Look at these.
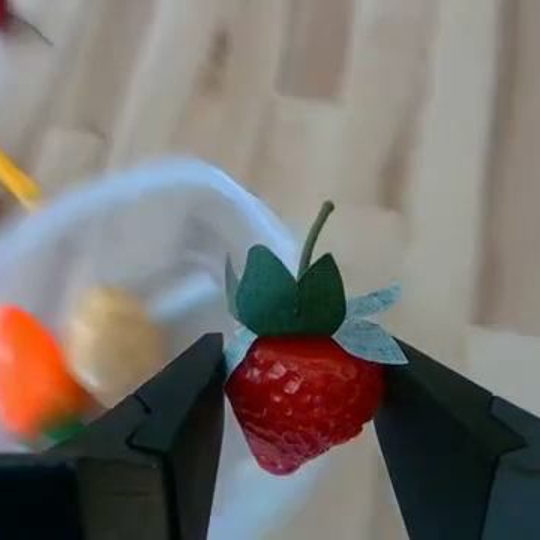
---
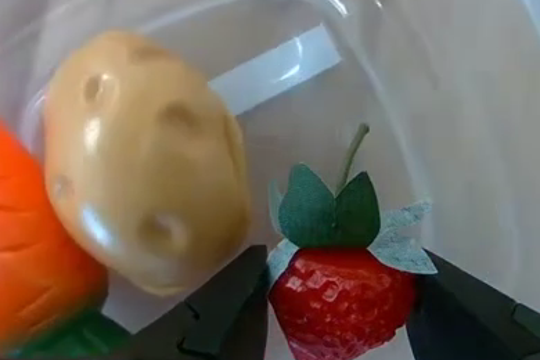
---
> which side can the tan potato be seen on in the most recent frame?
left
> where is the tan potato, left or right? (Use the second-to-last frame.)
left
